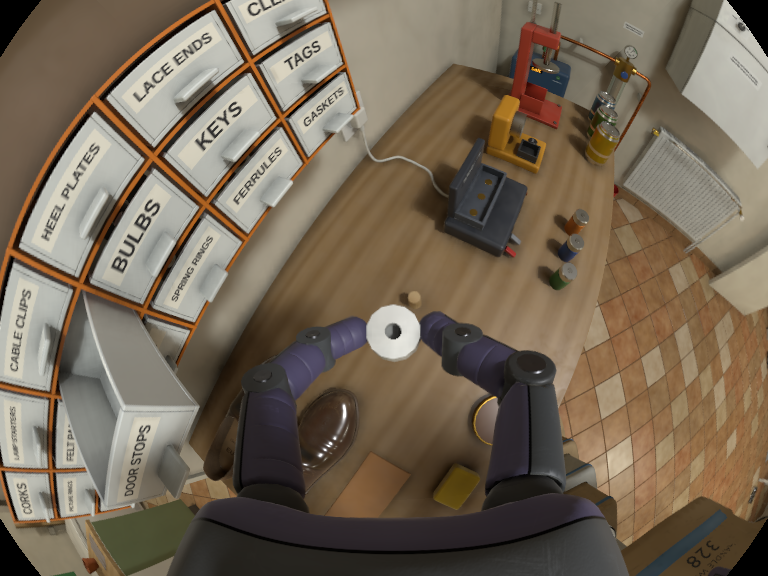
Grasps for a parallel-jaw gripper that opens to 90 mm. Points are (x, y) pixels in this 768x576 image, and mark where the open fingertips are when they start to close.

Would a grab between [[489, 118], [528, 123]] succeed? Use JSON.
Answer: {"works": true}

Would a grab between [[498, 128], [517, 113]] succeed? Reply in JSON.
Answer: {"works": false, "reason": "too_narrow"}

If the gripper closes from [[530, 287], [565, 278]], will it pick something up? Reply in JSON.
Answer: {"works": false, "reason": "finger_hits_object"}

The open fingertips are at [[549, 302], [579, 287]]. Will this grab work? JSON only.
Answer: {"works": false, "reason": "slips"}

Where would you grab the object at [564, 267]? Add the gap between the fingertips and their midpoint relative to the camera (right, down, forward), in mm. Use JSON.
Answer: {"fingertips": [[553, 265], [570, 289]], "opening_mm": 53, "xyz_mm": [315, -19, 405]}

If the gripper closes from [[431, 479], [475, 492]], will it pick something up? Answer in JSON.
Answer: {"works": true}

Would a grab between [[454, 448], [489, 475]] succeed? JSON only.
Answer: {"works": false, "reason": "slips"}

